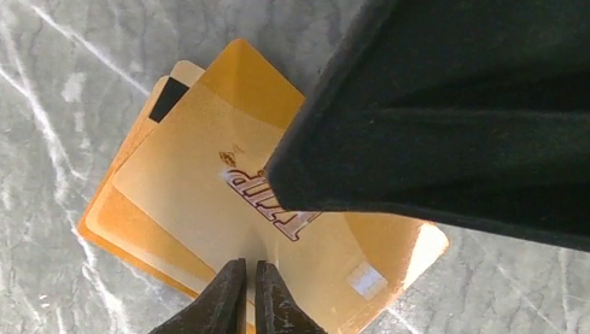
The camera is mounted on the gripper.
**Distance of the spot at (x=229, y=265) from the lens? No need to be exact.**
13 cm.

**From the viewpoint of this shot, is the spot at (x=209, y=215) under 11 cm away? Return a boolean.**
false

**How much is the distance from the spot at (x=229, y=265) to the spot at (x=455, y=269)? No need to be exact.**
Somewhere around 7 cm.

